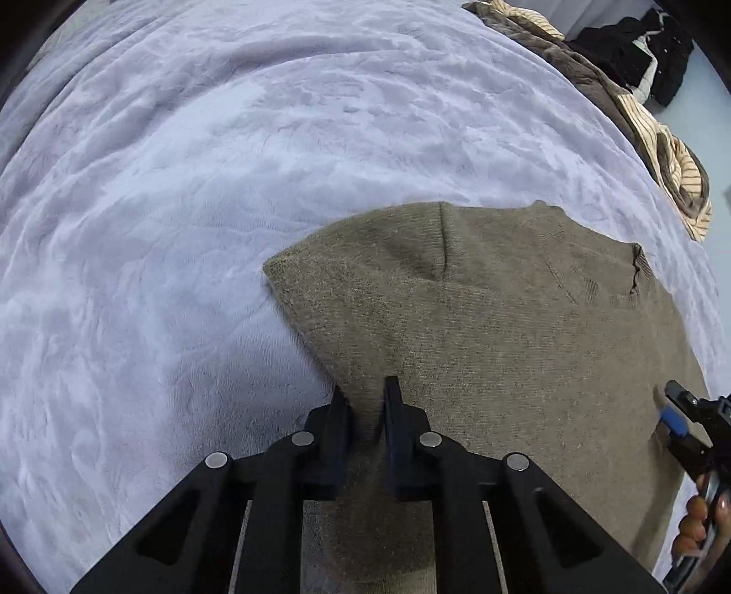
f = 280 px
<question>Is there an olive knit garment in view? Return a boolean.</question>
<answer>True</answer>
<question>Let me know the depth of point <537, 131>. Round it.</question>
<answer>Approximately 20 centimetres.</answer>
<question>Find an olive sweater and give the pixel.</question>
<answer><480, 320></answer>
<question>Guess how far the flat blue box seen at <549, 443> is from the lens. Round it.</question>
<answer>I can't see the flat blue box here.</answer>
